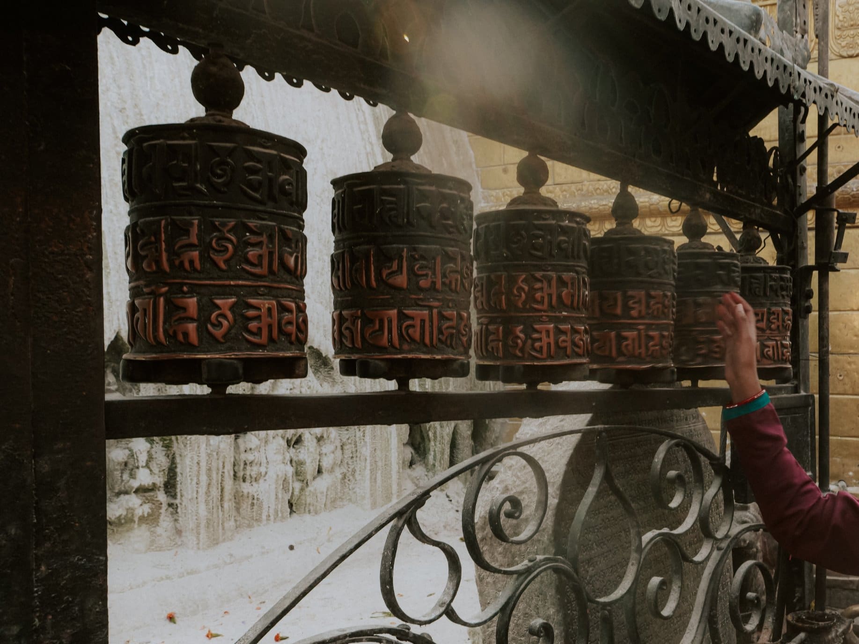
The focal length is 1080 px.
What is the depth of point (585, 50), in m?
2.082
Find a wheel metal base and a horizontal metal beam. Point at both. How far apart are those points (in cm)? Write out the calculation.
Wheel metal base: pixel (212, 370), depth ≈ 141.7 cm
Horizontal metal beam: pixel (378, 410), depth ≈ 163.8 cm
Offset in the image plane ≈ 21.8 cm
Depth offset = 163.8 − 141.7 = 22.1 cm
Straight-line distance = √(offset in the image plane² + depth offset²) = √(21.8² + 22.1²) = 31.0 cm
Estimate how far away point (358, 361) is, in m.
1.634
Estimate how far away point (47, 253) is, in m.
1.323
